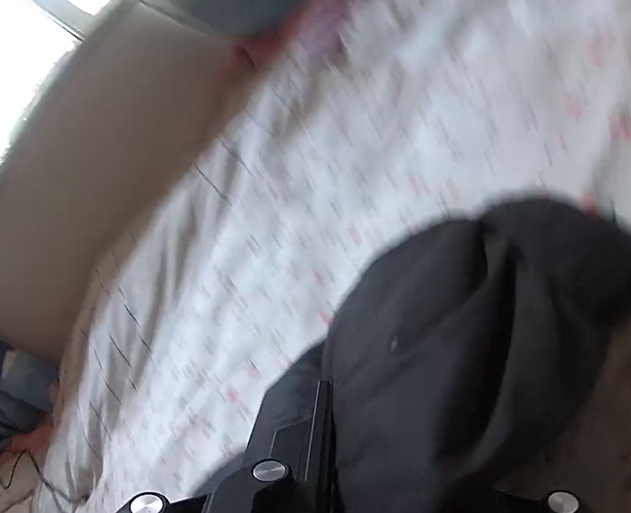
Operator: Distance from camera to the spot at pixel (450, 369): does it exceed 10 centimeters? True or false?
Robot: false
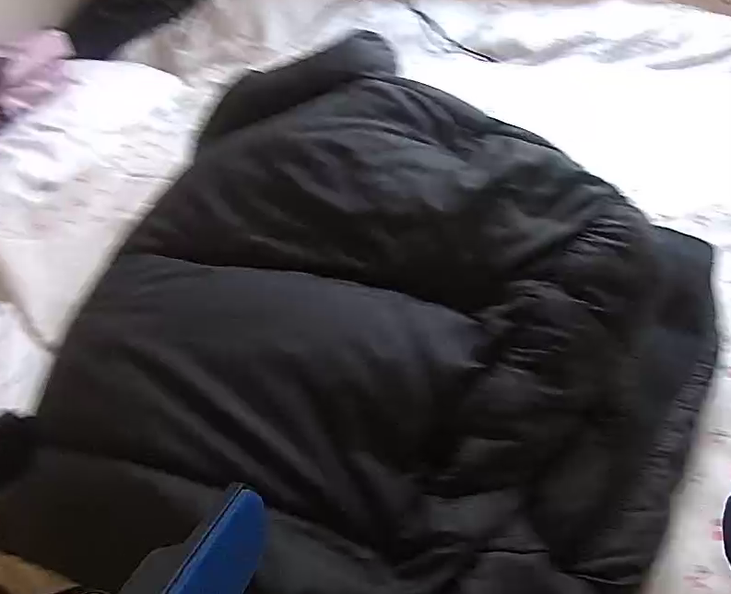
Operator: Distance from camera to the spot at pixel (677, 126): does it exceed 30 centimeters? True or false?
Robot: true
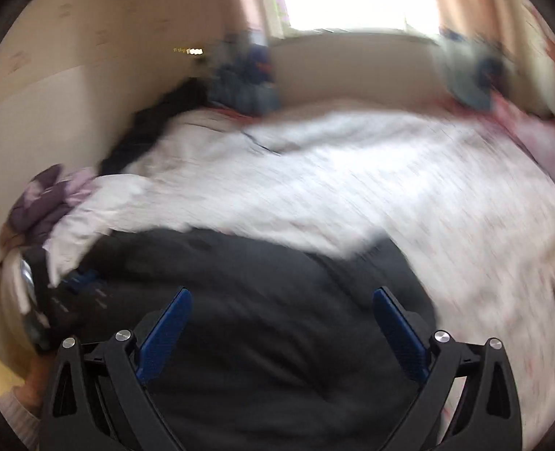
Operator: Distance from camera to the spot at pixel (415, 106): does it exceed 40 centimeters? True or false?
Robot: true
